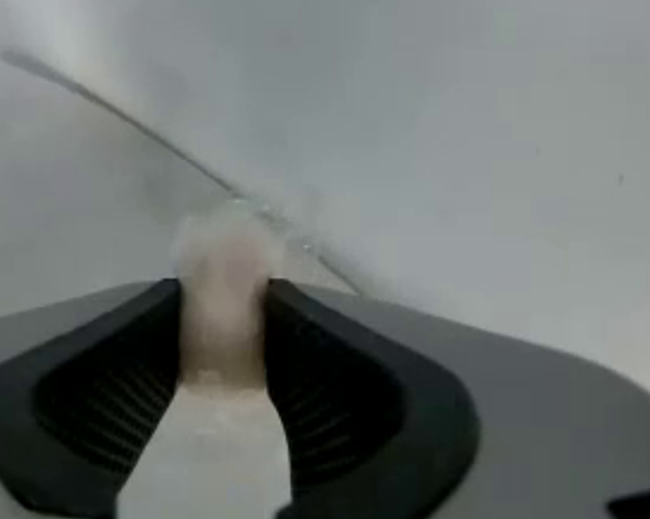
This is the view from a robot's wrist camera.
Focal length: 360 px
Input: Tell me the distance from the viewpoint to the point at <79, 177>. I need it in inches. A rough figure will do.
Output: 10
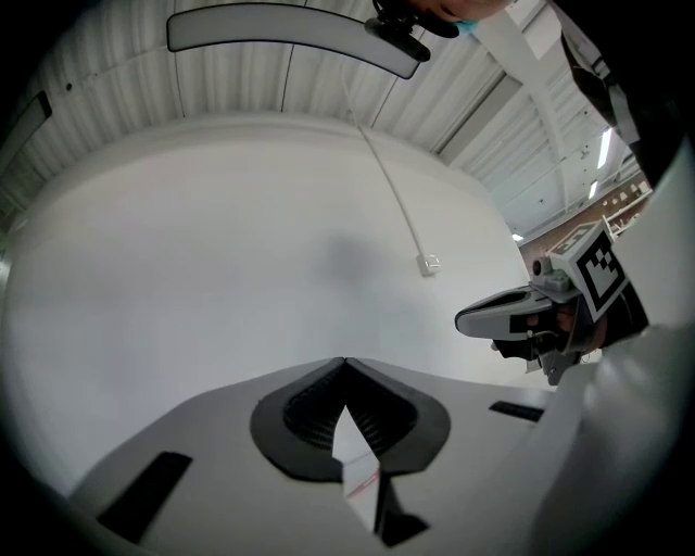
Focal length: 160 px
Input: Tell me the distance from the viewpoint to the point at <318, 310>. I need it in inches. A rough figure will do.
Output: 18
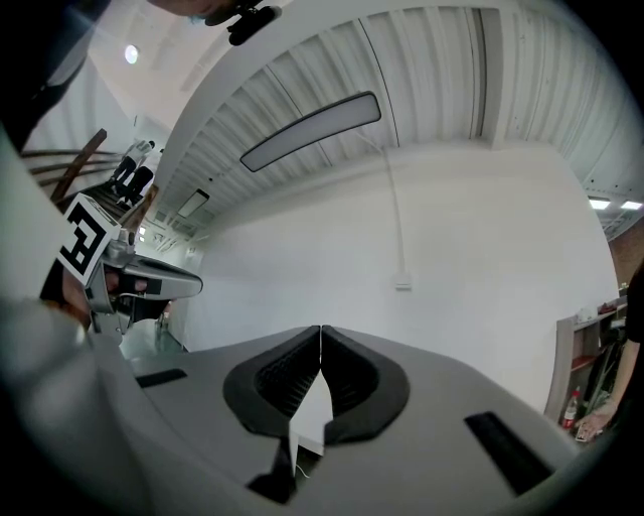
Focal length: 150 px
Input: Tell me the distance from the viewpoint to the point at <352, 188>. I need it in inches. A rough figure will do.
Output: 50
